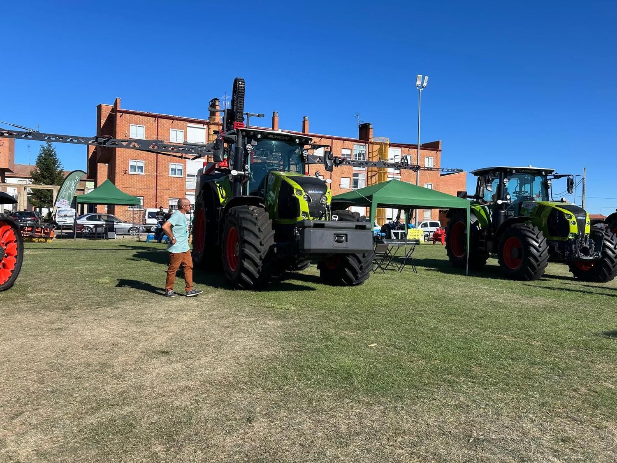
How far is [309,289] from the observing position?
8148 millimetres

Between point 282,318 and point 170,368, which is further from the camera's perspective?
point 282,318

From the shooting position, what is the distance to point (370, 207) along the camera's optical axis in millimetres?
10773

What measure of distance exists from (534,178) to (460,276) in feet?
11.1

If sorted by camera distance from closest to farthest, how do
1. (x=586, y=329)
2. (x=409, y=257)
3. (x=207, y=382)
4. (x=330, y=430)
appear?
1. (x=330, y=430)
2. (x=207, y=382)
3. (x=586, y=329)
4. (x=409, y=257)

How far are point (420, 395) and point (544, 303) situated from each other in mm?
5161

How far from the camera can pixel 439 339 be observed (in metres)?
5.09

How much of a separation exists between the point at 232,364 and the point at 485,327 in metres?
3.26

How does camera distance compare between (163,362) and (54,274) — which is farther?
(54,274)

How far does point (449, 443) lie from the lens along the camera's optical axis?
284cm

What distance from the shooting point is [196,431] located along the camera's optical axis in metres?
2.87

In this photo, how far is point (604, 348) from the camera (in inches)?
195

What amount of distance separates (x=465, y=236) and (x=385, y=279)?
429 cm

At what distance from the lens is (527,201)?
11867mm

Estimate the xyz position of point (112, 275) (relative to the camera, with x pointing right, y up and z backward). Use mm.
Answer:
(-3896, -865, -9375)

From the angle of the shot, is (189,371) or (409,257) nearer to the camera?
(189,371)

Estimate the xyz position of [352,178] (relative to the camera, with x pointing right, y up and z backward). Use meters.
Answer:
(4.34, 5.16, -46.34)

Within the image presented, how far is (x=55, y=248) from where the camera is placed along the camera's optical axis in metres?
16.2

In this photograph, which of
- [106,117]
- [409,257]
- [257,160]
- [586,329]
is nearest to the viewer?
[586,329]

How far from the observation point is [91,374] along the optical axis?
3.77 meters

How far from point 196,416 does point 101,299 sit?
4.35 meters

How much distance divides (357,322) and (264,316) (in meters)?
1.16

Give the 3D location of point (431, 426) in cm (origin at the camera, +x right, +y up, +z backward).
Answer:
(79, -125, -304)
